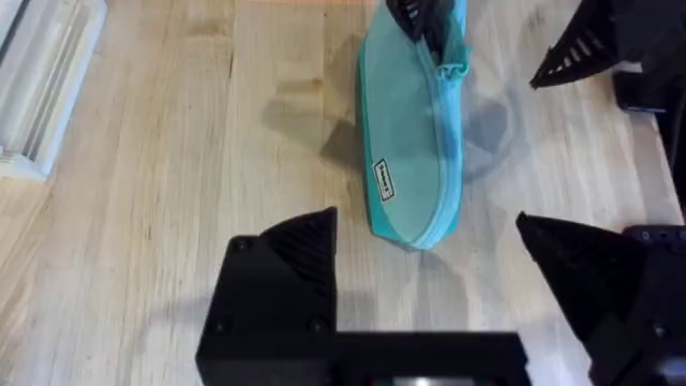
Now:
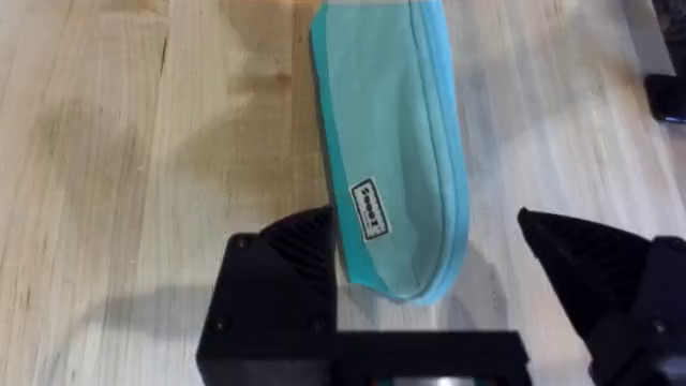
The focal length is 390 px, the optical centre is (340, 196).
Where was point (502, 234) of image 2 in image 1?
[483, 198]
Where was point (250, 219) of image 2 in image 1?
[294, 184]
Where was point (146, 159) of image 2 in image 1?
[221, 141]
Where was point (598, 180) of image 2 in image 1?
[565, 158]
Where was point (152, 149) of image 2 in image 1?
[225, 134]
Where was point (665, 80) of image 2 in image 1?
[629, 78]
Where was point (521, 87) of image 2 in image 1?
[505, 84]
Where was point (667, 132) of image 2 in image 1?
[629, 118]
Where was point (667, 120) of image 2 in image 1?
[630, 109]
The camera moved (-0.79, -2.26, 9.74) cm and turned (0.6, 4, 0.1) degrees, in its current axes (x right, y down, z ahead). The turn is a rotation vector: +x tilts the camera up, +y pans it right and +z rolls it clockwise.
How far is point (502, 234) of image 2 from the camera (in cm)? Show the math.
In image 1: (483, 198)
Lens distortion: small
Corrected for the turn = (483, 198) rotated by (-0.6, -4, -0.1) degrees = (453, 202)
Shift in x = 453 - 502 = -49 px
Pixels from centre = 453 - 340 = 113 px
Depth = (focal length * move right - pixels from centre * move ahead) / shift = (390 * (-0.79) - 113 * 9.74) / (-49) = (-308.1 - 1100.62) / (-49) = -1408.72 / (-49) = 28.7 cm
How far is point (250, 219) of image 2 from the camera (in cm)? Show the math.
In image 1: (294, 184)
Lens distortion: small
Corrected for the turn = (294, 184) rotated by (-0.6, -4, -0.1) degrees = (266, 188)
Shift in y = 188 - 219 = -31 px
Pixels from centre = 188 - 196 = -8 px
Depth = (focal length * move down - pixels from centre * move ahead) / shift = (390 * (-2.26) - (-8) * 9.74) / (-31) = (-881.4 - (-77.92)) / (-31) = -803.48 / (-31) = 25.9 cm
